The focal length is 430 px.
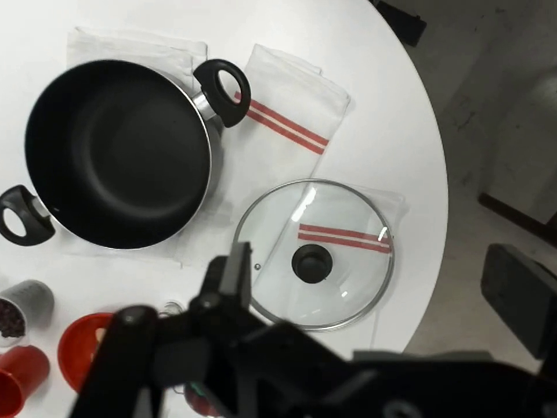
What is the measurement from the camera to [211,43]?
601 mm

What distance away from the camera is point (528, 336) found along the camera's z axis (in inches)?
5.17

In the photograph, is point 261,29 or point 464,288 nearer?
point 261,29

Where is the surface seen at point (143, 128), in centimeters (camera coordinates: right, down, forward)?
(-20.0, -11.9, 63.5)

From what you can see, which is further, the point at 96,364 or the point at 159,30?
the point at 159,30

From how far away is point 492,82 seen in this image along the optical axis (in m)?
1.311

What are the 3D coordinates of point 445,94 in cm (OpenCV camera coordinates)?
(52.6, -36.1, 133.1)

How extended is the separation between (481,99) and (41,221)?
4.138ft

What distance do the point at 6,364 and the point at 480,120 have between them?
136.3cm

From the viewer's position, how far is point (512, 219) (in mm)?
1200

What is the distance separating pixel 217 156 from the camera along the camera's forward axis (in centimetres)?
58.6

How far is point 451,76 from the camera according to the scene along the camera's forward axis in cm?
131.7

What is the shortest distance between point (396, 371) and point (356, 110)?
1.818ft

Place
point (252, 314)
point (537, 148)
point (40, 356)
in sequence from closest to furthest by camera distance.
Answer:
point (252, 314) → point (40, 356) → point (537, 148)

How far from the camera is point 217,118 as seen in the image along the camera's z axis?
578 millimetres

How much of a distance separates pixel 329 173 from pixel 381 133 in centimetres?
9.4

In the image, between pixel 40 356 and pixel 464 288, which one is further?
pixel 464 288

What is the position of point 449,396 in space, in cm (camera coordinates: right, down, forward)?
(3.5, 3.8, 8.6)

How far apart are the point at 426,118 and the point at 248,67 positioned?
0.866 feet

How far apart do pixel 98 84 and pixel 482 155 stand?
1192mm

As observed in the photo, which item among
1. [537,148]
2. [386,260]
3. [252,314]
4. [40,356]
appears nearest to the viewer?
[252,314]

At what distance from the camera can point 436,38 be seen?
129.5cm

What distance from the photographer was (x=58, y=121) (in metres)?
0.600
